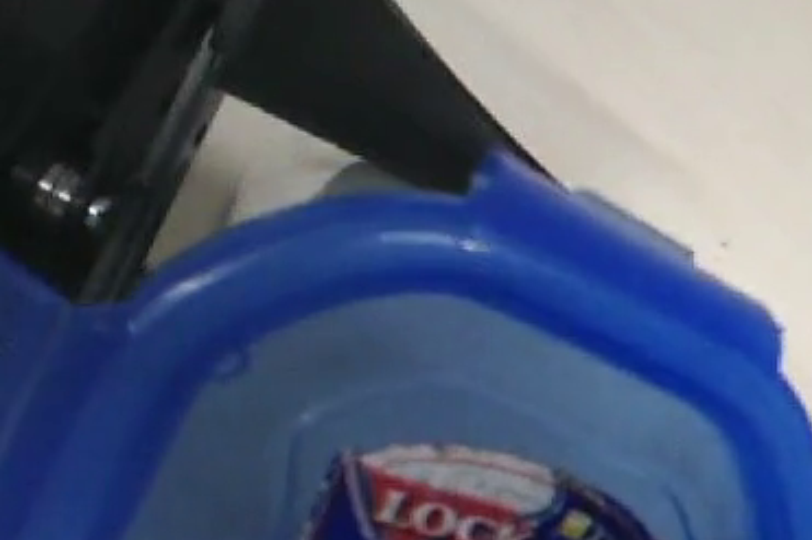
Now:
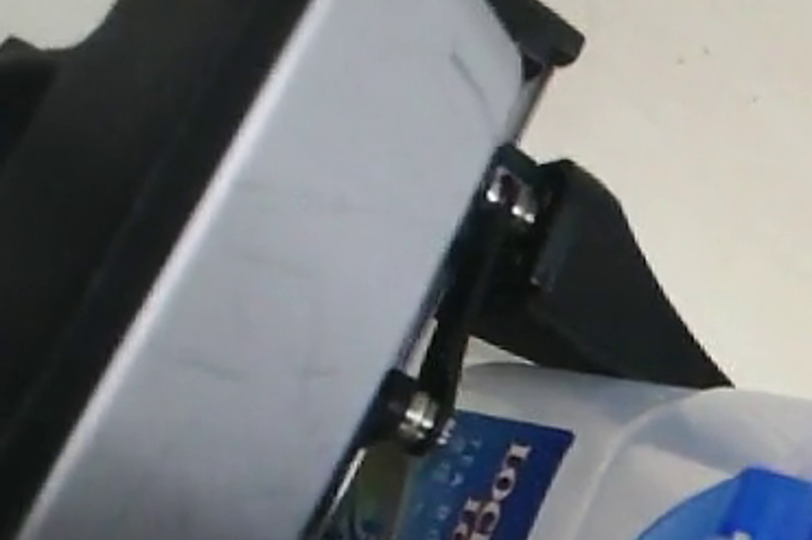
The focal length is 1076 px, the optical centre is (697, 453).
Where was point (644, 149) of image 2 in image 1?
out of view
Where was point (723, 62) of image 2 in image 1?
out of view
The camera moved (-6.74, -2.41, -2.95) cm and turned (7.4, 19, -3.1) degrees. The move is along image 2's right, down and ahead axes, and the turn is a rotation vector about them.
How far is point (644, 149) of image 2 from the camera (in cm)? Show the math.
In image 1: out of view, so can't triangulate
Estimated depth ≈ 29.0 cm
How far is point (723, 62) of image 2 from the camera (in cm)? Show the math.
In image 1: out of view, so can't triangulate
Estimated depth ≈ 29.9 cm
